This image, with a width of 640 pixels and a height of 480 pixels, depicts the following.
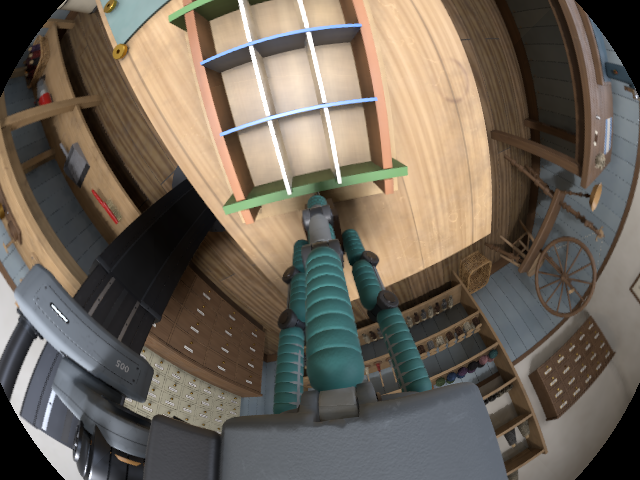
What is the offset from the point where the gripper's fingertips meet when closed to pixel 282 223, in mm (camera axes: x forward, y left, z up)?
(177, 67, 26)

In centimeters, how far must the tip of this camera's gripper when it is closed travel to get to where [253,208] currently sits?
13.9

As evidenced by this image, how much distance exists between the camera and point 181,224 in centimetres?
70.6

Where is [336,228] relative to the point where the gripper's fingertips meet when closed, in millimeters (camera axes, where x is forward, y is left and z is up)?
(-1, -10, 7)

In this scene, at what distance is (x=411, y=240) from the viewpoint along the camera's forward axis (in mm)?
395

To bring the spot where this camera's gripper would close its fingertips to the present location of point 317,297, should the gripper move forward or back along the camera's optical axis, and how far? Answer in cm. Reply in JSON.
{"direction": "back", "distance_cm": 11.0}

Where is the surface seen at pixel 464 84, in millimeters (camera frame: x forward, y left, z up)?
(226, -242, 261)

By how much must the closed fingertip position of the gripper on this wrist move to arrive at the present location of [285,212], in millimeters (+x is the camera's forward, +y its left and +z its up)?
(140, 56, 39)

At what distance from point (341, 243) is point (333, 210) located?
3.0cm

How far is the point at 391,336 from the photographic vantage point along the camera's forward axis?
0.104 m

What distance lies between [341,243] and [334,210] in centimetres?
3.0

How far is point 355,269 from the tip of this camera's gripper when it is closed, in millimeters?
43

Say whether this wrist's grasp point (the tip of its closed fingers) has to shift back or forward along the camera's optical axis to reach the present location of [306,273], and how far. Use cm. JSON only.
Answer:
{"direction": "back", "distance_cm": 9.3}

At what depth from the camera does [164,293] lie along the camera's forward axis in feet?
1.692

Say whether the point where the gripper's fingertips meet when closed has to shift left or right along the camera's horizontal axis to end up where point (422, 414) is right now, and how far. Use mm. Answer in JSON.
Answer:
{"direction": "right", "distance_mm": 18}

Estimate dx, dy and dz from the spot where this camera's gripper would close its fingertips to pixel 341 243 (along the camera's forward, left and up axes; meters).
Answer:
(0.008, -0.015, -0.005)

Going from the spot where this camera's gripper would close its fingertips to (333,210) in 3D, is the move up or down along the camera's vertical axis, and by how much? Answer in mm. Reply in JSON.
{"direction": "up", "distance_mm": 22}

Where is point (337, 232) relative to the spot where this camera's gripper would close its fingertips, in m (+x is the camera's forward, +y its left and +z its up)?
(0.001, -0.011, 0.004)

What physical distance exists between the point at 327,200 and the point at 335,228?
0.192 ft

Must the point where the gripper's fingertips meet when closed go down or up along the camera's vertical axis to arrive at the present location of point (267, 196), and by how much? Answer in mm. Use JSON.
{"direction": "up", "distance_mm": 50}
